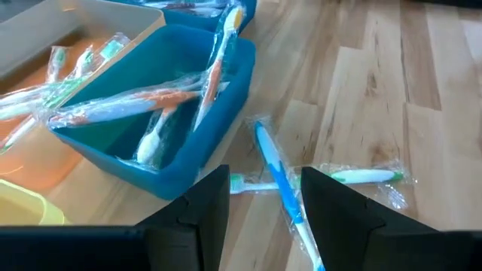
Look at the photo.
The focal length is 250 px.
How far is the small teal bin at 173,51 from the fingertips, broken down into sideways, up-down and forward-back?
3.9 in to the left, 2.1 in up, 9.2 in forward.
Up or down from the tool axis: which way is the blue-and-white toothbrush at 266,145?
Down.
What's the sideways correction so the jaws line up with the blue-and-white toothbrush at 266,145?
0.6 in to the right.
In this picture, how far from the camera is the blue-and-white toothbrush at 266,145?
About 9.9 in.
